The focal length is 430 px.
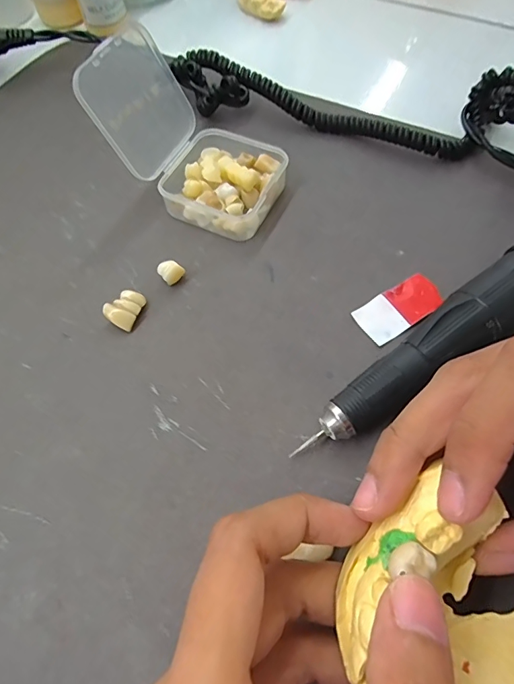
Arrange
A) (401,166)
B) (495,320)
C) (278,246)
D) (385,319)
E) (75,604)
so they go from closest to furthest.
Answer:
(75,604), (495,320), (385,319), (278,246), (401,166)

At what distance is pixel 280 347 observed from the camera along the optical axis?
19.1cm

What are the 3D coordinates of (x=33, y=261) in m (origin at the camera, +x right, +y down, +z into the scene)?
(-0.112, -0.041, 0.214)

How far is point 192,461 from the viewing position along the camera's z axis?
168 millimetres

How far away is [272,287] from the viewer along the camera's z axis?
20.6 cm

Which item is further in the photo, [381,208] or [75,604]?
[381,208]

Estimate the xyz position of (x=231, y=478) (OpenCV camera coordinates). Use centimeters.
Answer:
(-1.0, 5.2, 16.4)

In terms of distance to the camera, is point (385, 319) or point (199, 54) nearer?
point (385, 319)

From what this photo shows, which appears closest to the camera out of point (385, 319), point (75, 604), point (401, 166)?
point (75, 604)

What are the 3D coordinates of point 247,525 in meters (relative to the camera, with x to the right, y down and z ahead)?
(-0.002, 0.047, 0.109)

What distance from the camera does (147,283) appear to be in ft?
0.692

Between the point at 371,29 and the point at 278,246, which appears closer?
the point at 278,246

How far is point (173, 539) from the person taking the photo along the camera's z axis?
0.511ft

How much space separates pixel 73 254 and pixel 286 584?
0.595 ft

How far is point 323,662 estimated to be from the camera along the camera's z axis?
0.410ft

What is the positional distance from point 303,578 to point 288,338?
0.098 meters

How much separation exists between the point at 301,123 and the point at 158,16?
225mm

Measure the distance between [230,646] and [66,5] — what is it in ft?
1.324

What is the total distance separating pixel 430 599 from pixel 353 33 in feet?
1.405

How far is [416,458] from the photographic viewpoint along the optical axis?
11.7 centimetres

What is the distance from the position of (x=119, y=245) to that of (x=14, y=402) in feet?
0.302

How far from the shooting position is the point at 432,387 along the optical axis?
124mm

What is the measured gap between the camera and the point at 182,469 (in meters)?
0.167
